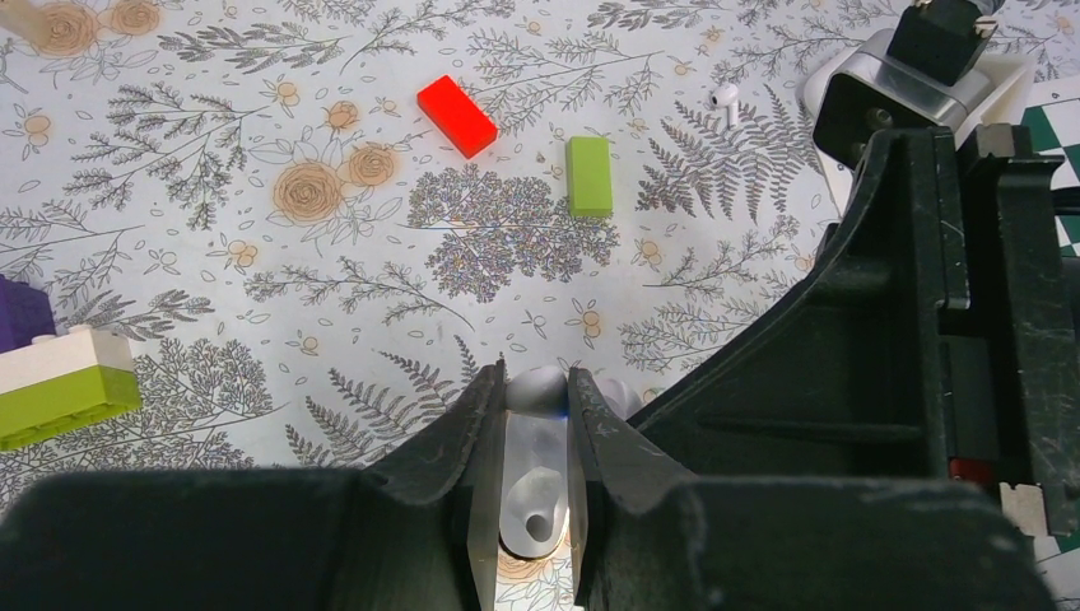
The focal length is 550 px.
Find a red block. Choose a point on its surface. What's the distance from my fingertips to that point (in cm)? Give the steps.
Where the fingertips would meet: pixel (534, 380), depth ≈ 14.9 cm
Red block: pixel (447, 107), depth ≈ 34.2 cm
Forward = object depth - fingertip depth = 34.2 - 14.9 = 19.3 cm
Right of the fingertips ≈ -5.7 cm
Down from the fingertips ≈ -14.6 cm
Straight-line distance = sqrt(forward^2 + right^2 + down^2) = sqrt(19.3^2 + (-5.7)^2 + (-14.6)^2) = 24.9 cm
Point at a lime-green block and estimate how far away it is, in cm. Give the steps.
Position in the image: (586, 149)
Edge pixels: (567, 176), (610, 176)
Size in the image = 610 - 567 = 43 px
Physical size ≈ 2.7 cm
Distance = focal length * physical size / size in the image = 550 * 2.7 / 43 = 34.5 cm
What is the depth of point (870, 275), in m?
0.130
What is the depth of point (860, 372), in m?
0.131
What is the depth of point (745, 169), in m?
0.376
